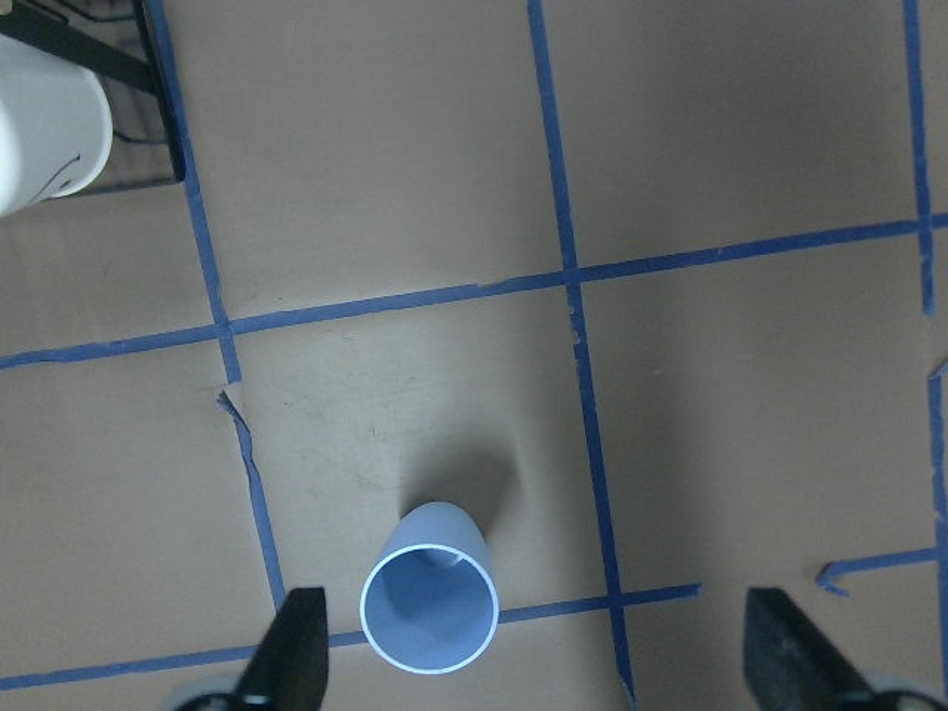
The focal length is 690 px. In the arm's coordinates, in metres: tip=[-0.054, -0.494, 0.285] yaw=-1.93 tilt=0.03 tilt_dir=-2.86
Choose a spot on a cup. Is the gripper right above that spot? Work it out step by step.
Cup: at (430, 606)
Spot straight below the gripper: (491, 379)
Gap right in the image ≈ -0.044 m
Gap up in the image ≈ -0.141 m
Image right, in the arm's axes = (cos(yaw), sin(yaw)) = (cos(-1.93), sin(-1.93)) = (-0.352, -0.936)
Image up, in the arm's axes = (-sin(yaw), cos(yaw)) = (0.936, -0.352)
Move = gap right × image right + gap up × image up = -0.044 × (-0.352, -0.936) + (-0.141) × (0.936, -0.352) = (-0.116, 0.091) m
New position = tip + move = (-0.054, -0.494) + (-0.116, 0.091) = (-0.170, -0.403) m
Distance to move = √((-0.116)² + 0.091²) = 0.147 m
Lined up (within 0.02 m)? 0.147 ≥ 0.02, so no
